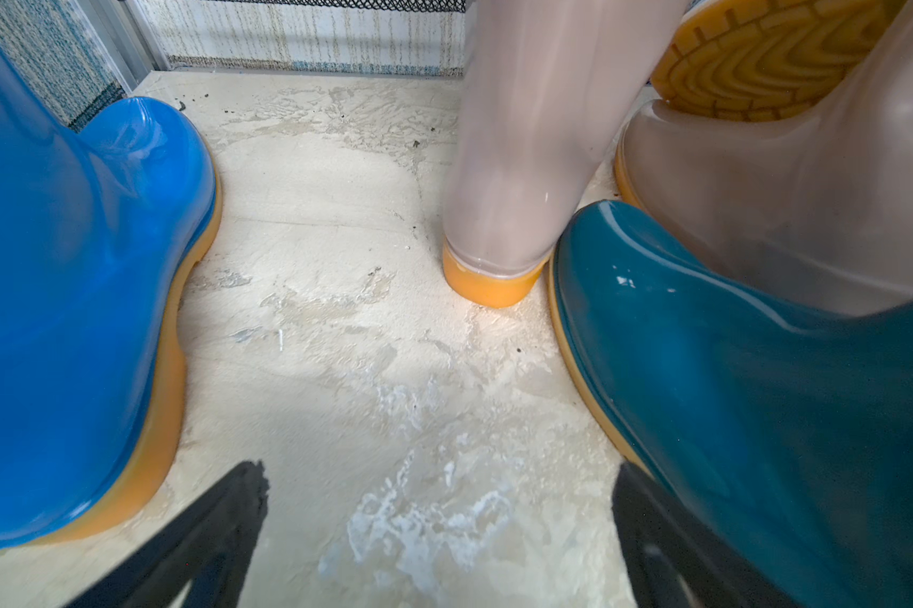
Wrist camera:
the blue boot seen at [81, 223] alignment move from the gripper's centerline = 13.6 cm to the left / 4.5 cm up
